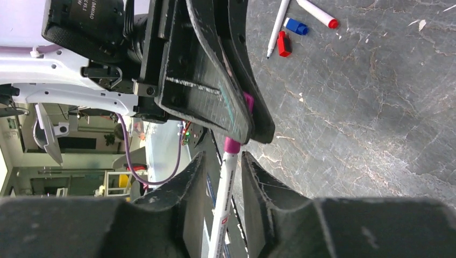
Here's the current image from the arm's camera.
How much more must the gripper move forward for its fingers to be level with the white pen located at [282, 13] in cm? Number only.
24.3
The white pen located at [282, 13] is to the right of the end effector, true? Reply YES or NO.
YES
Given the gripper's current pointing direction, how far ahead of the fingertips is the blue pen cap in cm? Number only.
20.6
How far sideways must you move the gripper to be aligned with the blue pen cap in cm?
right by 8.4
